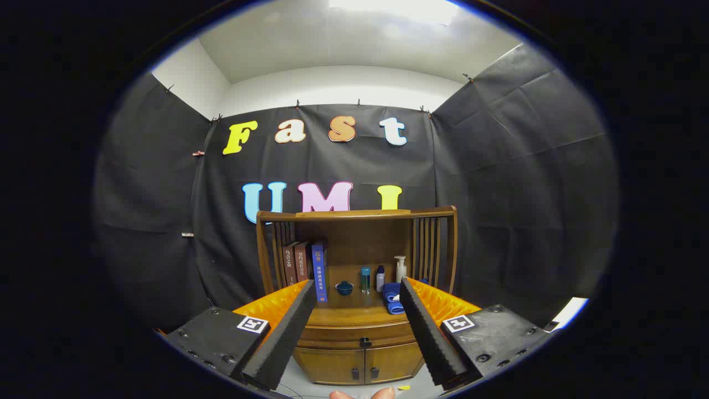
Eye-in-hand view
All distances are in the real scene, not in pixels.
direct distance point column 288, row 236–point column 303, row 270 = 16.3 cm
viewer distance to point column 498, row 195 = 77.5 cm
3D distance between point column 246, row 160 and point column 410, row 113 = 143.7 cm
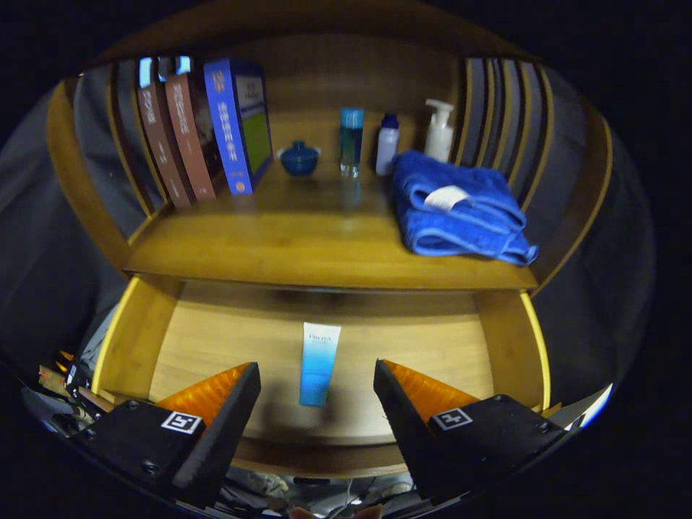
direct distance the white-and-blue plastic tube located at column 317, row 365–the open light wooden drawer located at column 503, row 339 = 24.6 cm
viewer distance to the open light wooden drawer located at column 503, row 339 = 24.6 cm
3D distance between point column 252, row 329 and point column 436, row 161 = 37.5 cm
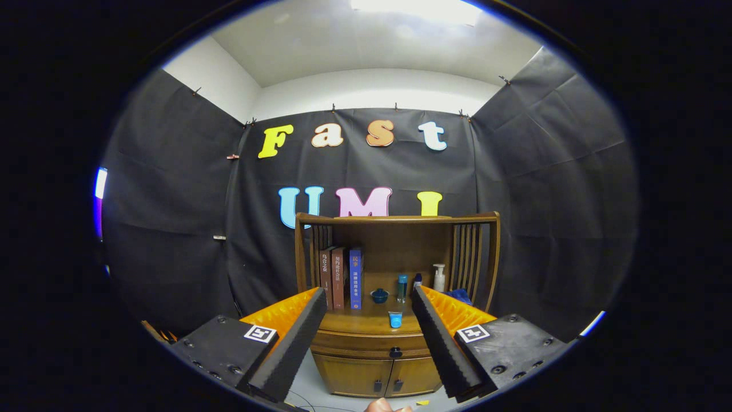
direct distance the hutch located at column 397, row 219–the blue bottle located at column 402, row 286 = 38.2 cm
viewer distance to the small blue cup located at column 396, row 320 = 48.4 cm
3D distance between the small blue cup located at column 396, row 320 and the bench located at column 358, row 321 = 12.5 cm
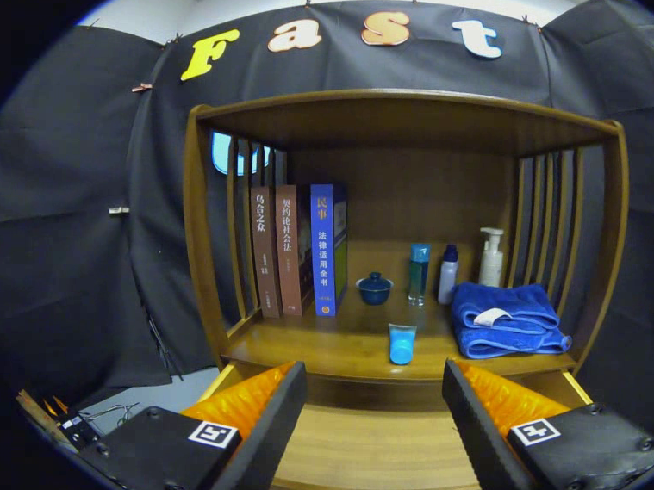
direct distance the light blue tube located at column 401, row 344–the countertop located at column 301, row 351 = 14.8 cm
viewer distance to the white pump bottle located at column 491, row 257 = 48.7 cm
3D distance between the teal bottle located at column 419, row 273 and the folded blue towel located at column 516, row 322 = 23.5 cm
